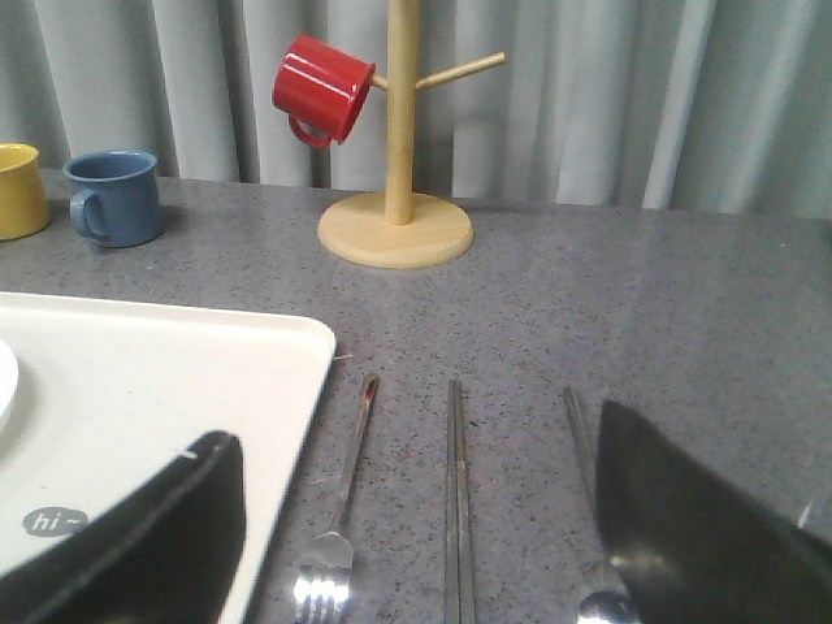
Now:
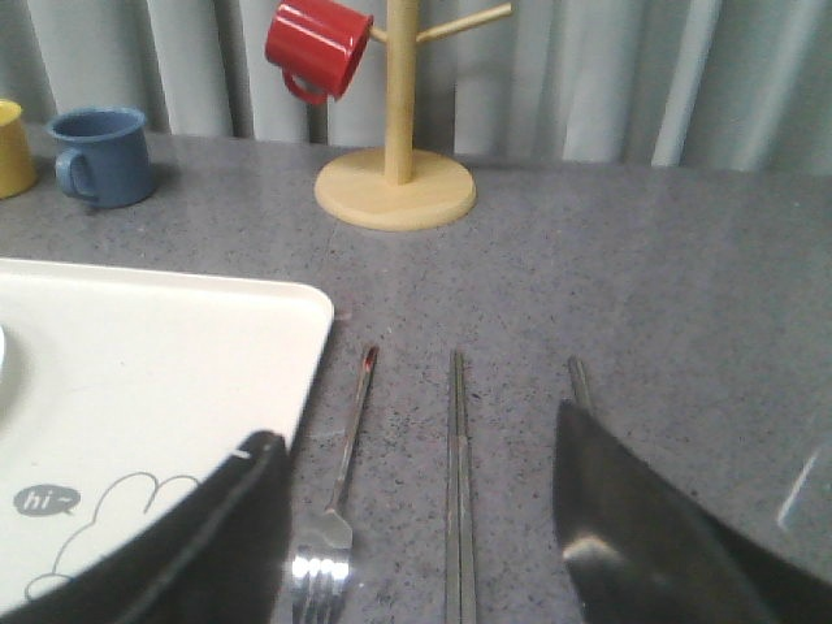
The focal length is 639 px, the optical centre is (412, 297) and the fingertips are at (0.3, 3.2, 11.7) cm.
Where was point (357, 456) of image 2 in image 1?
[358, 481]
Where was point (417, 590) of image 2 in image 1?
[417, 609]
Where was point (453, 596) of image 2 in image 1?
[452, 613]
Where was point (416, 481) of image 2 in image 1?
[416, 505]
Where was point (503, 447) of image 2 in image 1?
[501, 473]
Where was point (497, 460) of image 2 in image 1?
[494, 485]
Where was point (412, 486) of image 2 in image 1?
[412, 510]
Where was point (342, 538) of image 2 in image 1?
[343, 558]
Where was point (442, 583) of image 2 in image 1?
[442, 601]
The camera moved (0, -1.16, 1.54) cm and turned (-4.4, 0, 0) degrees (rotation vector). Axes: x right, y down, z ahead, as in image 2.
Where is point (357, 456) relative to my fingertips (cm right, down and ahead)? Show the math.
Match in image 1: (358, 481)
Lens distortion: small
Without the rotation = (358, 481) rotated by (4.4, 0, 0) degrees = (359, 429)
Parallax in y = 429 - 456 = -27 px
Pixels from centre = 429 - 297 = 132 px
Depth = (focal length * move down - pixels from centre * move ahead) / parallax = (639 * (-1.16) - 132 * 1.54) / (-27) = (-741.24 - 203.28) / (-27) = -944.52 / (-27) = 35.0 cm
Right of the camera = (x - centre x) * depth / focal length = (357 - 412) * 35.0 / 639 = -3.0 cm
Down from the camera = (y - centre y) * depth / focal length = (456 - 297) * 35.0 / 639 = 8.7 cm
Offset = (right, down, depth) - fingertips = (-3.0, 8.7, 35.0) - (0.3, 3.2, 11.7) = (-3.3, 5.5, 23.3) cm
If I closed now, would that point be between the fingertips? no
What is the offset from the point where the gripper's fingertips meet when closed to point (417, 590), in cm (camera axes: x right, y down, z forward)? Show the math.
Match in image 1: (417, 609)
Lens distortion: small
Without the rotation = (417, 609) rotated by (4.4, 0, 0) degrees = (417, 550)
Parallax in y = 550 - 590 = -40 px
Pixels from centre = 550 - 297 = 253 px
Depth = (focal length * move down - pixels from centre * move ahead) / parallax = (639 * (-1.16) - 253 * 1.54) / (-40) = (-741.24 - 389.62) / (-40) = -1130.86 / (-40) = 28.3 cm
Right of the camera = (x - centre x) * depth / focal length = (417 - 412) * 28.3 / 639 = 0.2 cm
Down from the camera = (y - centre y) * depth / focal length = (590 - 297) * 28.3 / 639 = 13.0 cm
Offset = (right, down, depth) - fingertips = (0.2, 13.0, 28.3) - (0.3, 3.2, 11.7) = (-0.1, 9.8, 16.6) cm
If I closed now, would that point be between the fingertips? no
